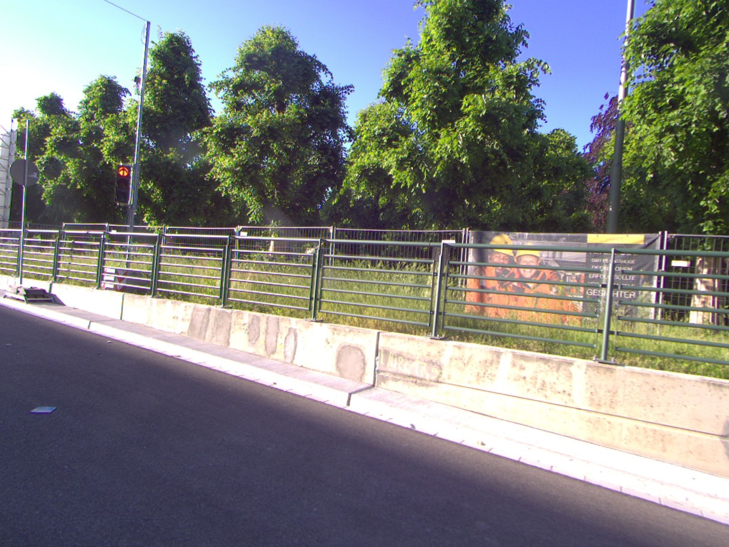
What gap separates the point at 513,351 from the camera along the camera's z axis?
5.27 metres

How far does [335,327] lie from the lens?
6445 millimetres

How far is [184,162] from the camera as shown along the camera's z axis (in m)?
21.6

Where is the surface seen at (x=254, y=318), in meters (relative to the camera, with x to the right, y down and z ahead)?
(-1.75, 0.70, 7.27)

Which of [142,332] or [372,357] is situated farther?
[142,332]

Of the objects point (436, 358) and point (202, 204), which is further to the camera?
point (202, 204)

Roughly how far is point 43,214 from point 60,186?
11.4ft

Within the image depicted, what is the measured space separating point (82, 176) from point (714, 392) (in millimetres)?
26010

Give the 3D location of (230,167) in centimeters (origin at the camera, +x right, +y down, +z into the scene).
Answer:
(-438, -333, 1507)

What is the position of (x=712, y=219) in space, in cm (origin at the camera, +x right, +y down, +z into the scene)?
(810, -121, 1015)

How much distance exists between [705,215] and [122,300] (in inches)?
515

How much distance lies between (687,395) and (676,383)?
0.14 m

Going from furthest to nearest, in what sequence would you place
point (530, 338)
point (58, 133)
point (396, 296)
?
point (58, 133), point (396, 296), point (530, 338)

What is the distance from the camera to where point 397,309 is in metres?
6.97

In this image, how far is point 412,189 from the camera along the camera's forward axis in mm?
13931

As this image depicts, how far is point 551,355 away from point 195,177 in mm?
20772

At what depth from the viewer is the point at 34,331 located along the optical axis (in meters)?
7.93

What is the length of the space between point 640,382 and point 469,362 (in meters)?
1.80

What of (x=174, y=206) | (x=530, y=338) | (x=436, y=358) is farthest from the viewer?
(x=174, y=206)

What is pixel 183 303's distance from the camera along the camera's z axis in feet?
27.4

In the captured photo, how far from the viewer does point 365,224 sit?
2326cm

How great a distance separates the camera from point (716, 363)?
5.22 metres

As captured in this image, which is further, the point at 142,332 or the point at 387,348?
the point at 142,332
